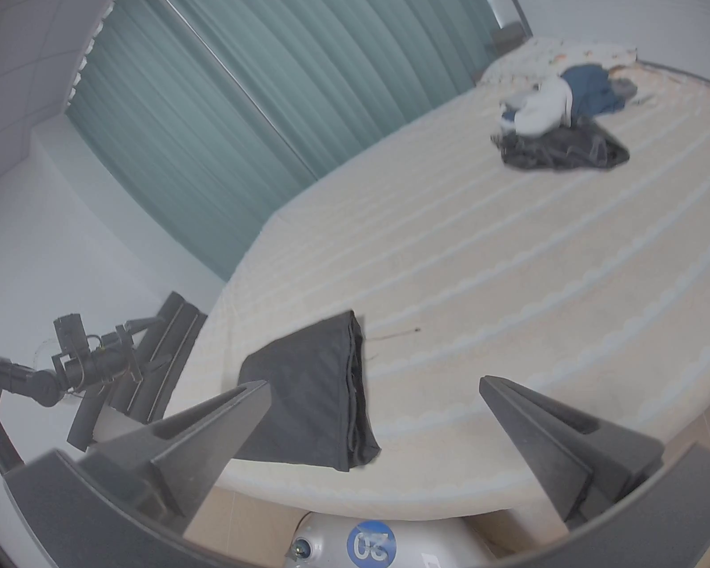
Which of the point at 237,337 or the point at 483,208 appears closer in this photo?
the point at 483,208

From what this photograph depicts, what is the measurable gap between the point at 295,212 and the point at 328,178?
0.304m

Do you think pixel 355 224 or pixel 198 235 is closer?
pixel 355 224

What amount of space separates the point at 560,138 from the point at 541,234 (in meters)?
0.217

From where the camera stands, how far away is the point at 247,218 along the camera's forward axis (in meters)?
1.912

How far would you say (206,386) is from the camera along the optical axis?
1.800 feet

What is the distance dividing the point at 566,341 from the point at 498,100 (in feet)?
2.975

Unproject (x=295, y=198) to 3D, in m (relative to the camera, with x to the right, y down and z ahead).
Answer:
(-0.383, -0.537, 1.397)

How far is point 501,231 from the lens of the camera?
304 mm

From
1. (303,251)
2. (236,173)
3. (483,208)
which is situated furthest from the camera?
(236,173)

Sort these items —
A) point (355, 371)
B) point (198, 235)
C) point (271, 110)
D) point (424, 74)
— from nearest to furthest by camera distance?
1. point (355, 371)
2. point (424, 74)
3. point (271, 110)
4. point (198, 235)

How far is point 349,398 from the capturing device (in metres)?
0.276

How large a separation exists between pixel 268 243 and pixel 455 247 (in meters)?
0.936

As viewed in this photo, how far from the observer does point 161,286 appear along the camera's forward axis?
191.2 centimetres

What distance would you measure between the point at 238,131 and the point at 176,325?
5.850 feet

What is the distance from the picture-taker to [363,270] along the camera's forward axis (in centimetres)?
45.7

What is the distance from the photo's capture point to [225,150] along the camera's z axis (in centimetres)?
148.8

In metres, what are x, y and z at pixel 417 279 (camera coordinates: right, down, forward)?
(0.098, -0.006, 0.354)

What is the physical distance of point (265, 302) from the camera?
2.114ft

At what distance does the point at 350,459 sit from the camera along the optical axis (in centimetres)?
22.7

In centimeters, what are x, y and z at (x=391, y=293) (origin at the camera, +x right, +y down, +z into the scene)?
(5.9, 1.5, 37.1)

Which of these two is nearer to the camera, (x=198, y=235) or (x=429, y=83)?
(x=429, y=83)

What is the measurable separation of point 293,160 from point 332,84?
2.001 ft
